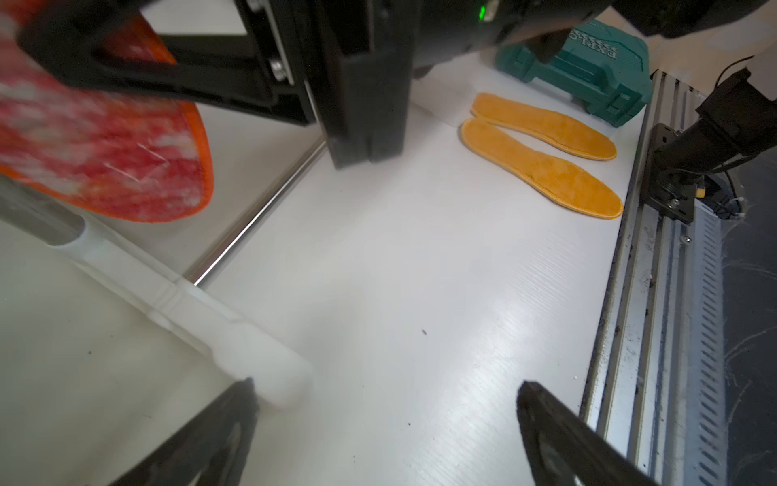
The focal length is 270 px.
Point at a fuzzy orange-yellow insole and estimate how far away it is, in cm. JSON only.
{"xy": [551, 174], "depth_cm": 36.4}
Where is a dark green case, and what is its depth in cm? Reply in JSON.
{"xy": [600, 68], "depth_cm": 42.7}
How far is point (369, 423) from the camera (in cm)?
21.3
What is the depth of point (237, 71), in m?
0.101
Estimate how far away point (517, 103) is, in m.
0.419
